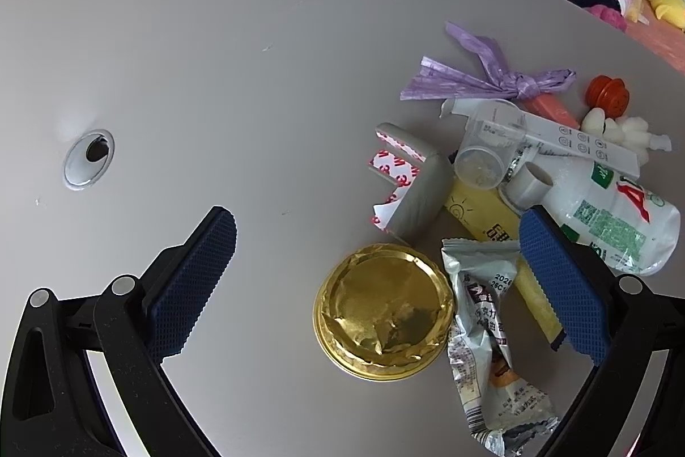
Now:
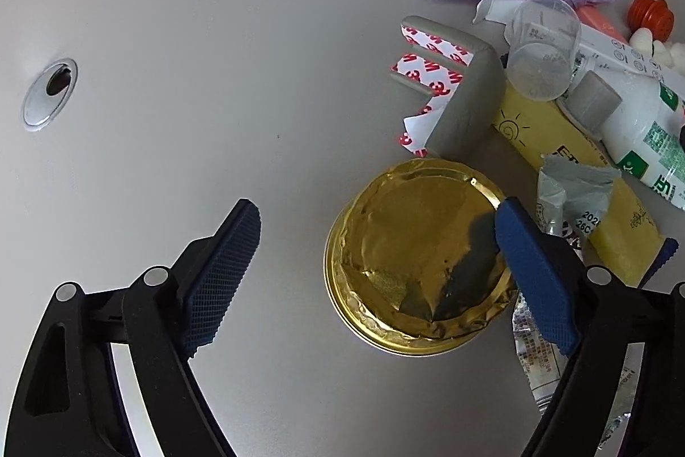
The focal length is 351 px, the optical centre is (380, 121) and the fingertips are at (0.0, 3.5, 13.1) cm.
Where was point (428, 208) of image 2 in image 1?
[383, 277]
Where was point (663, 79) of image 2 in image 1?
[606, 158]
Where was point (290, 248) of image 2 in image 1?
[286, 300]
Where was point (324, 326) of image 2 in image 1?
[314, 363]
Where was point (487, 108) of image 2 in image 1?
[434, 200]
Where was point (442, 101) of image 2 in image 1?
[402, 192]
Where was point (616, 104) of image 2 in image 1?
[547, 188]
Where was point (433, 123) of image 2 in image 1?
[392, 211]
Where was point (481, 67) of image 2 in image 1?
[431, 168]
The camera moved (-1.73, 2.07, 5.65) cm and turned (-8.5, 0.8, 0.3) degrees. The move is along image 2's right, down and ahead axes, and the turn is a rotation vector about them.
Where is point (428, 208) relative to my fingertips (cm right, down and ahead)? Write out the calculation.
In image 1: (383, 277)
Lens distortion: small
Corrected for the turn = (383, 277) rotated by (8.5, -0.8, -0.3) degrees = (379, 218)
Shift in x = 379 − 428 = -49 px
Pixels from centre = 379 − 380 = -1 px
Depth = (focal length × move right − pixels from centre × move ahead) / shift = (351 × (-1.73) − (-1) × 5.65) / (-49) = (-607.23 − (-5.65)) / (-49) = -601.58 / (-49) = 12.3 cm
Right of the camera = (x − centre x) × depth / focal length = (428 − 380) × 12.3 / 351 = 1.7 cm
Down from the camera = (y − centre y) × depth / focal length = (208 − 121) × 12.3 / 351 = 3.0 cm
From the fingertips = (right, down, depth) − fingertips = (1.7, 3.0, 12.3) − (0.0, 3.5, 13.1) = (1.7, -0.5, -0.8) cm
If I closed now, would that point be between the fingertips? yes
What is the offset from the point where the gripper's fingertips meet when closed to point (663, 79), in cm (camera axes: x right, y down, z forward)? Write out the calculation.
In image 1: (606, 158)
Lens distortion: too large to triangulate
Depth by eye ≈ 17.6 cm
Right of the camera ≈ 19.0 cm
Down from the camera ≈ -2.8 cm
From the fingertips = (right, down, depth) − fingertips = (19.0, -2.8, 17.6) − (0.0, 3.5, 13.1) = (19.0, -6.3, 4.5) cm
If I closed now, would that point be between the fingertips? no
